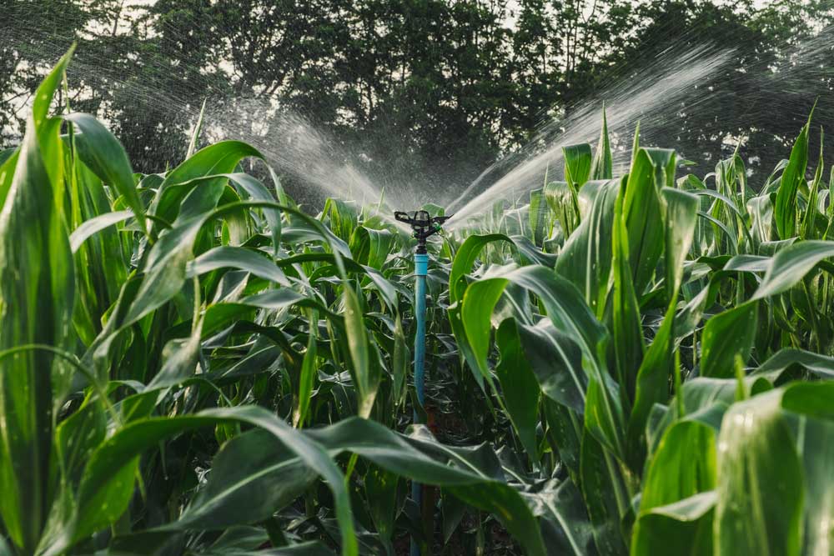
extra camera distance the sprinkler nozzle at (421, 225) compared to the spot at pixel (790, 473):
1.1m
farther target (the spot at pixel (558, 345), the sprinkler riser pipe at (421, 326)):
the sprinkler riser pipe at (421, 326)
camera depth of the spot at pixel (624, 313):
1.3m
